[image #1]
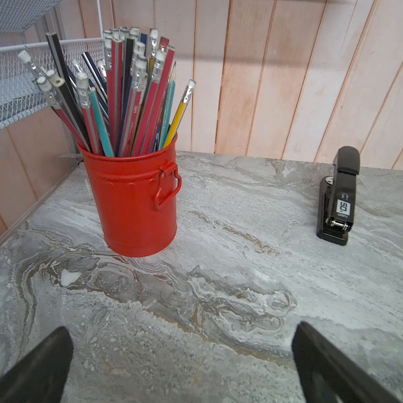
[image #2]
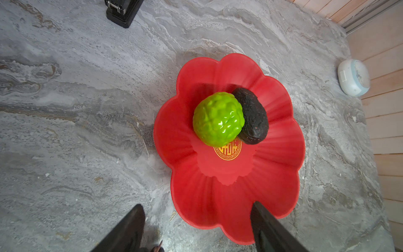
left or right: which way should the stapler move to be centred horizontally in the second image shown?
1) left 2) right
2
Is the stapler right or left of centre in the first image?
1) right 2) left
1
